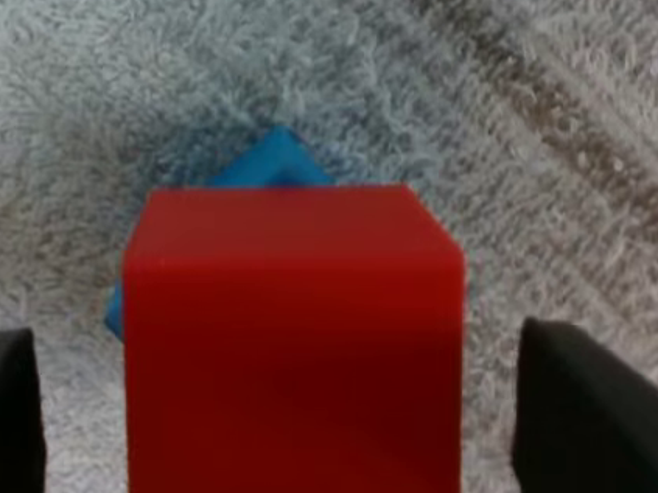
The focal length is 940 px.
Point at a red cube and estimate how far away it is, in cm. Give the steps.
Location: (296, 313)
Edges: (126, 342), (461, 342)
Size in pixels = 461 - 126 = 335 px
Real size ≈ 3.3 cm
Depth = focal length * real size / size in pixels = 940 * 3.3 / 335 = 9.3 cm
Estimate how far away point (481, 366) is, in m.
0.189
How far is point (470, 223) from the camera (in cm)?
18.2
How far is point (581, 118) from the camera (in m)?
0.177
